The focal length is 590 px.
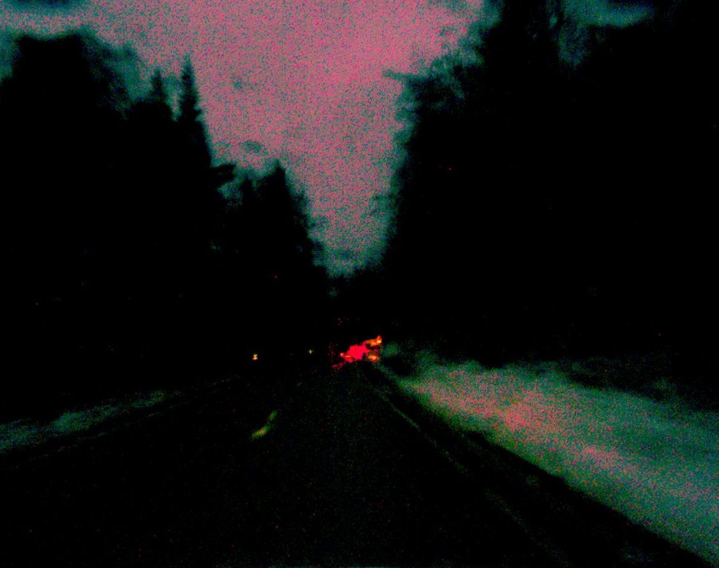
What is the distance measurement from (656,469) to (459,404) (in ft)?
25.2

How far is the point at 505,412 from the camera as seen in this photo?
38.4 feet

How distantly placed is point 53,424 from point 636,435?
11.3 m

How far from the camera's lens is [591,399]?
11.3 meters

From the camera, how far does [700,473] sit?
6.18 m

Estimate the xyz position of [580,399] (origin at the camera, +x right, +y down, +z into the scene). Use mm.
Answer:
(4106, 2228, 11406)

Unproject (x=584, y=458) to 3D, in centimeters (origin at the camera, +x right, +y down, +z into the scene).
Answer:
(277, 219, 748)

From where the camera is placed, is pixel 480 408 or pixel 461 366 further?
pixel 461 366

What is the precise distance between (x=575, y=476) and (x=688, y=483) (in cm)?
101

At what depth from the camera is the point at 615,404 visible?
1051cm

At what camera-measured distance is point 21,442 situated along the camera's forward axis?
9.14 m

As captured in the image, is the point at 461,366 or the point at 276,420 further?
the point at 461,366

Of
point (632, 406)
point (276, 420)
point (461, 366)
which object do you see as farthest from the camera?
point (461, 366)

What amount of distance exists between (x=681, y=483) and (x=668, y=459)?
3.79ft

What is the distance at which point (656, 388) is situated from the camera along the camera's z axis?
11201mm

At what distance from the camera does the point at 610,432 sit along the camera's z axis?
29.4ft

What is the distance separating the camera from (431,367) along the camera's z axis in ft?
87.9

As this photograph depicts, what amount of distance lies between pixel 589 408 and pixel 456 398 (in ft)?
16.8

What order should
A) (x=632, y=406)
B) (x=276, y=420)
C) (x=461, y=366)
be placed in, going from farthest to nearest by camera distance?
(x=461, y=366), (x=276, y=420), (x=632, y=406)

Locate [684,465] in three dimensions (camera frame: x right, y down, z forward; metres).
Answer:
(3.55, 2.02, 6.70)

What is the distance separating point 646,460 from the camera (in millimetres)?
7072

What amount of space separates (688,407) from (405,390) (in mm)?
11025
